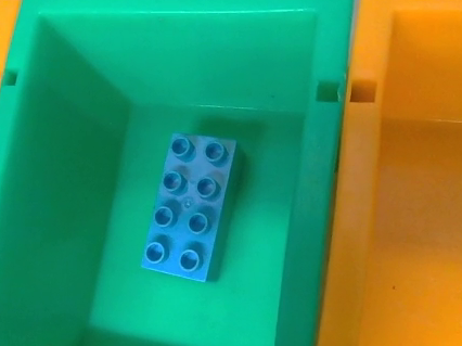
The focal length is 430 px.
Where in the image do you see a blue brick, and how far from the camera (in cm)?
(191, 208), 18.7 centimeters
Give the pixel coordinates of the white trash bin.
not in the image
